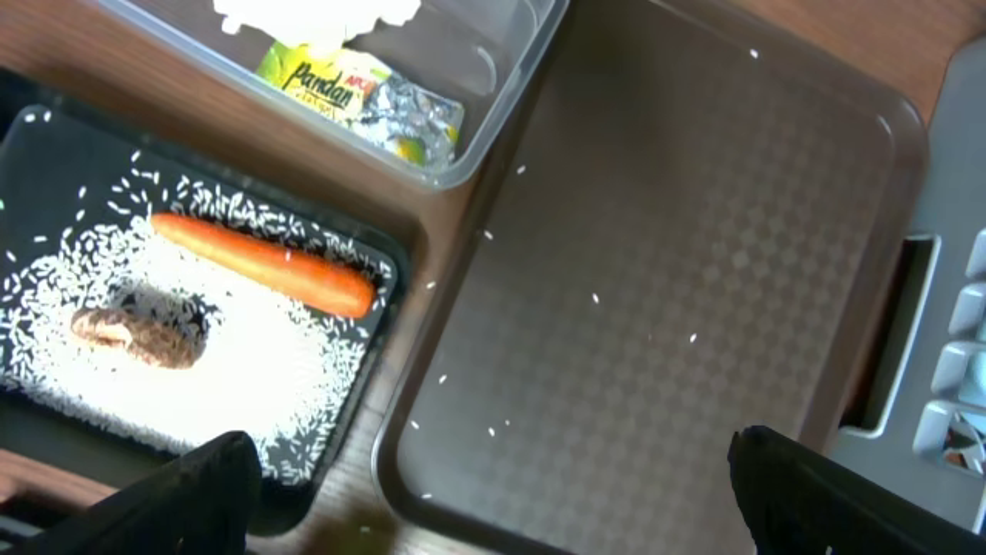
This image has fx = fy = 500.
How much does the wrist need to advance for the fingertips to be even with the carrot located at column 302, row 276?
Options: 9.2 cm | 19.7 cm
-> 19.7 cm
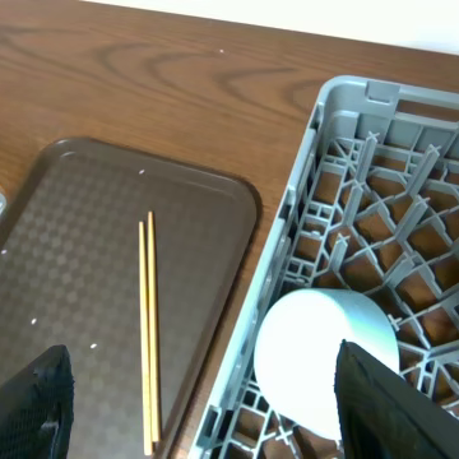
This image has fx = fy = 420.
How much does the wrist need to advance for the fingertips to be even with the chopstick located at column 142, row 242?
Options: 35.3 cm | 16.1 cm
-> 35.3 cm
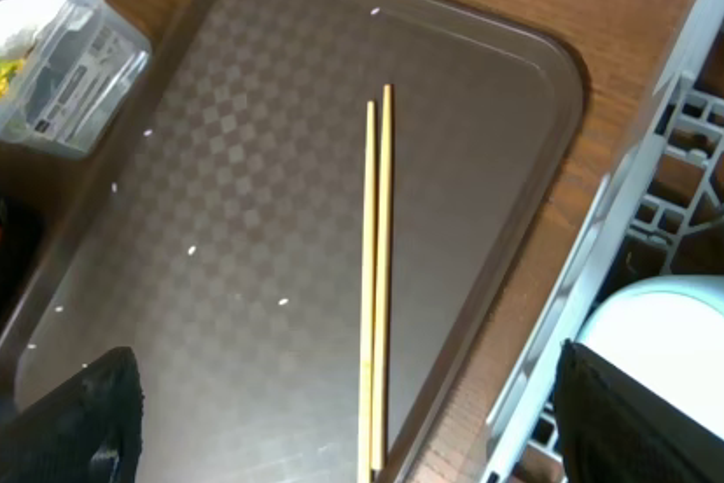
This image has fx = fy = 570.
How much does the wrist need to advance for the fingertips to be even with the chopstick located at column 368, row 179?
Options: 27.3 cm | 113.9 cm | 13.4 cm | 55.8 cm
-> 27.3 cm
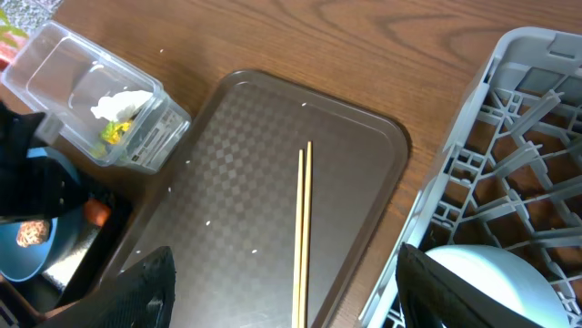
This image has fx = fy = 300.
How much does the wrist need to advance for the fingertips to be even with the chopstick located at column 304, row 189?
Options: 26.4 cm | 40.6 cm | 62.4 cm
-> 26.4 cm
